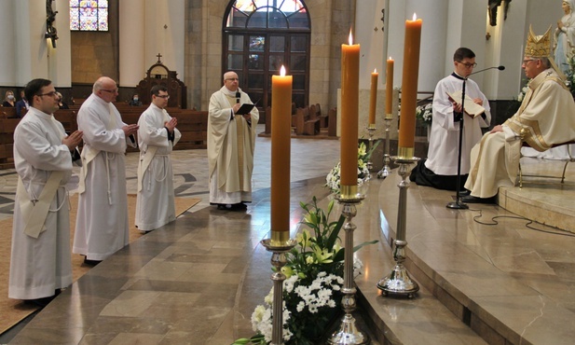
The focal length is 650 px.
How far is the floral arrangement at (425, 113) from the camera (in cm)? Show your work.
Edges: (429, 102), (429, 125)
True size: about 32.5 cm
Apparent size = 125 - 102 = 23 px
Depth = focal length * true size / apparent size = 650 * 32.5 / 23 = 918.5 cm
